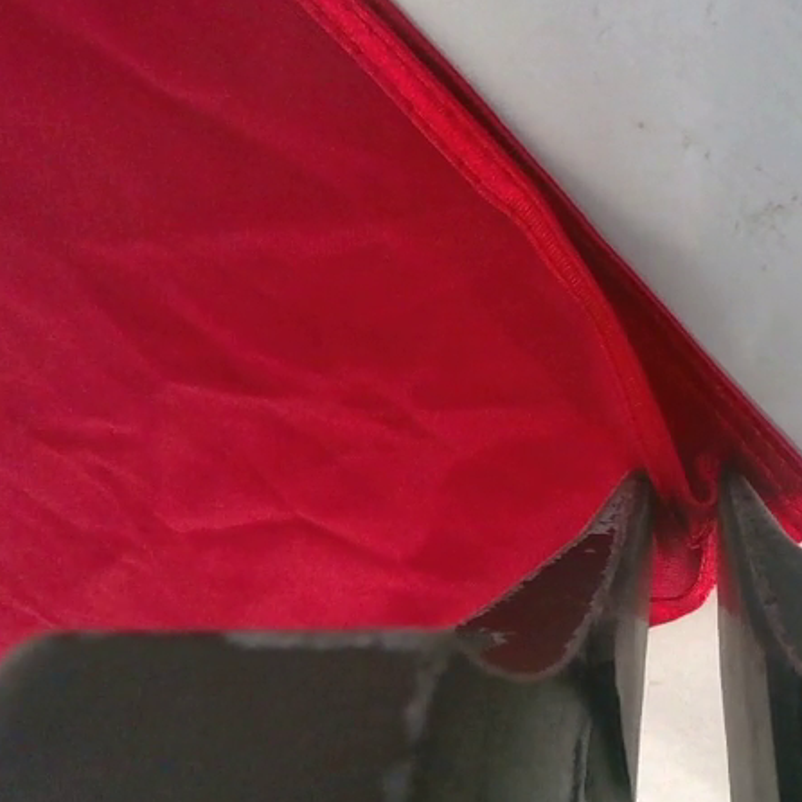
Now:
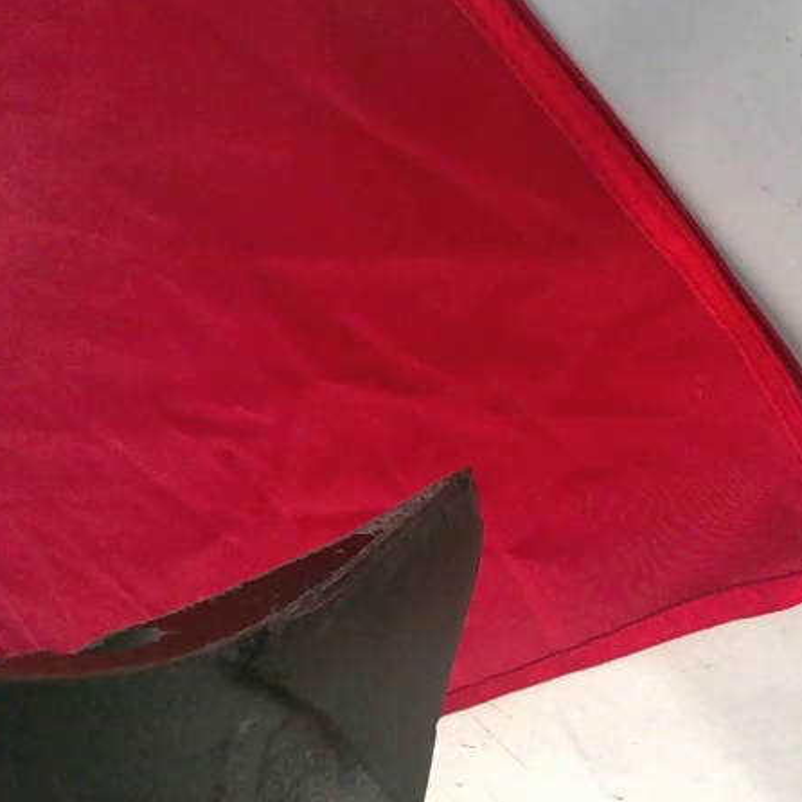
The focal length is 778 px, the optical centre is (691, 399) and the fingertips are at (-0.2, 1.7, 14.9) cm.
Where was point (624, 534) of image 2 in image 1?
[517, 539]
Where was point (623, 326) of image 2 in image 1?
[482, 300]
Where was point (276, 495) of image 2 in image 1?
[160, 512]
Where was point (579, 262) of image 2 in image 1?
[417, 226]
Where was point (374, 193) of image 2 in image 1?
[175, 160]
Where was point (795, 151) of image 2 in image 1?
[672, 75]
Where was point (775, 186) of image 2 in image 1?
[654, 121]
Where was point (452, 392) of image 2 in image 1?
[311, 389]
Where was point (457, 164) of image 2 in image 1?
[257, 117]
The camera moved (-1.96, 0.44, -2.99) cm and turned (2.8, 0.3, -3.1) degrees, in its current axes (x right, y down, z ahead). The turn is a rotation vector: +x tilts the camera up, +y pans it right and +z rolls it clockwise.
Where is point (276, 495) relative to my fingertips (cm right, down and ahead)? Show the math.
In image 1: (160, 512)
Lens distortion: small
Corrected for the turn = (160, 512) rotated by (-2.8, -0.3, 3.1) degrees = (144, 522)
Shift in x = 144 - 276 = -132 px
Pixels from centre = 144 - 691 = -547 px
Depth = (focal length × move right - pixels from centre × move ahead) / shift = (778 × (-1.96) - (-547) × (-2.99)) / (-132) = (-1524.88 - 1635.53) / (-132) = -3160.41 / (-132) = 23.9 cm
Right of the camera ≈ -12.9 cm
Down from the camera ≈ 3.0 cm
From the fingertips = (right, down, depth) - fingertips = (-12.9, 3.0, 23.9) - (-0.2, 1.7, 14.9) = (-12.7, 1.3, 9.0) cm
Between the fingers? no
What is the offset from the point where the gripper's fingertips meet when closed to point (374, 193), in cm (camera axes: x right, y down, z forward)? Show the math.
In image 1: (175, 160)
Lens distortion: small
Corrected for the turn = (175, 160) rotated by (-2.8, -0.3, 3.1) degrees = (189, 173)
Shift in x = 189 - 374 = -185 px
Pixels from centre = 189 - 691 = -502 px
Depth = (focal length × move right - pixels from centre × move ahead) / shift = (778 × (-1.96) - (-502) × (-2.99)) / (-185) = (-1524.88 - 1500.98) / (-185) = -3025.86 / (-185) = 16.4 cm
Right of the camera = (x - centre x) × depth / focal length = (374 - 691) × 16.4 / 778 = -6.7 cm
Down from the camera = (y - centre y) × depth / focal length = (193 - 399) × 16.4 / 778 = -4.3 cm
From the fingertips = (right, down, depth) - fingertips = (-6.7, -4.3, 16.4) - (-0.2, 1.7, 14.9) = (-6.5, -6.0, 1.5) cm
Between the fingers? no
